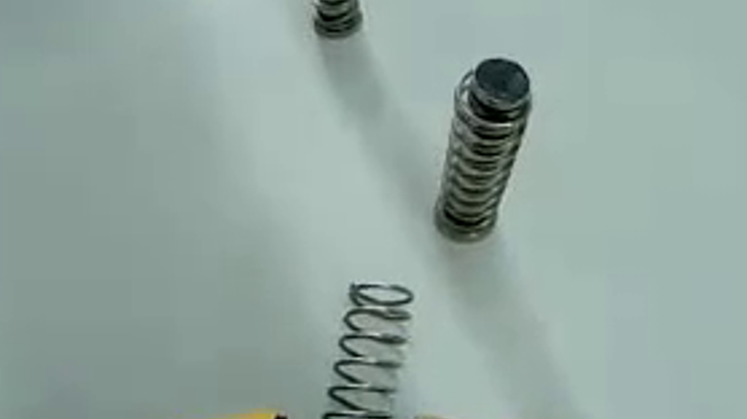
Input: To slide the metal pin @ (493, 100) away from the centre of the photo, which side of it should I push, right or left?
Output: left
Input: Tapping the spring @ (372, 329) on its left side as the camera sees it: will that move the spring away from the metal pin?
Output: no
